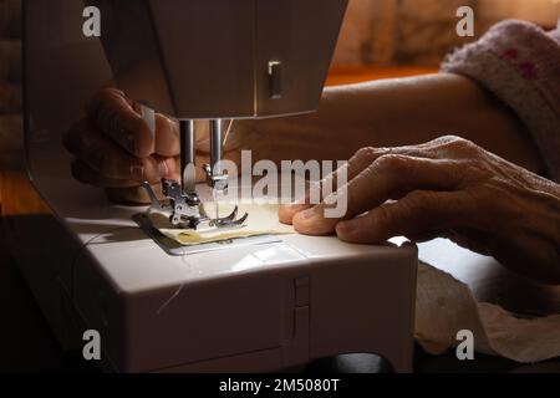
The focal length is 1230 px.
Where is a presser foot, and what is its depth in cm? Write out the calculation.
Location: (191, 209)
Edges: (143, 185), (243, 226)
Size in the image = sqrt((243 - 143)**2 + (226 - 185)**2) = 108 px
Physical size ~ 4.4 cm
Distance from the camera = focal length * physical size / size in the image = 1230 * 4.4 / 108 = 50.1 cm
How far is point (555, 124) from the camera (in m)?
0.72
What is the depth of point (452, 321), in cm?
52.5
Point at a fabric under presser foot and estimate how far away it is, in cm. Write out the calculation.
Location: (248, 229)
Edges: (154, 228), (290, 225)
Size in the image = sqrt((290 - 154)**2 + (228 - 225)**2) = 136 px
Physical size ~ 5.6 cm
Distance from the camera = focal length * physical size / size in the image = 1230 * 5.6 / 136 = 50.6 cm
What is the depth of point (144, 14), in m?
0.47
